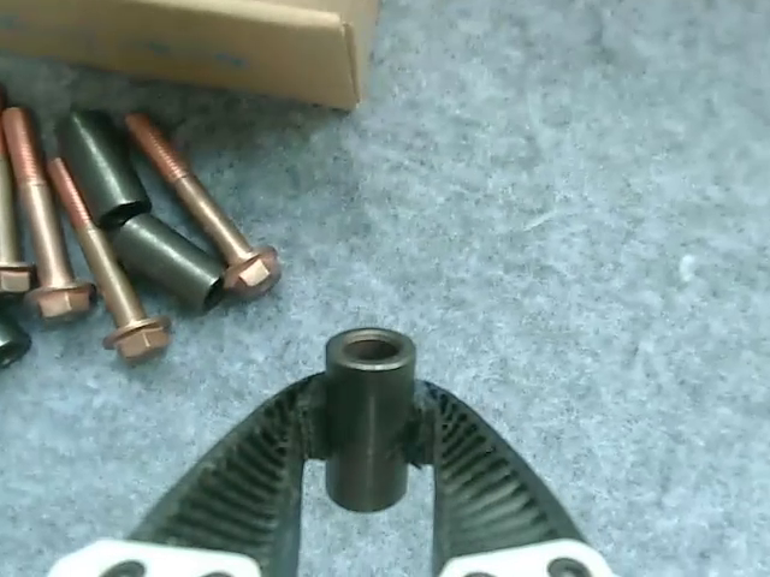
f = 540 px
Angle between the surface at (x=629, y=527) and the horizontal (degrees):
0 degrees
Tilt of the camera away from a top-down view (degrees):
3 degrees
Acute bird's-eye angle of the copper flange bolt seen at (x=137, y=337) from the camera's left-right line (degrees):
55 degrees
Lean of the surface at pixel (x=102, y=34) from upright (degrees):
0 degrees
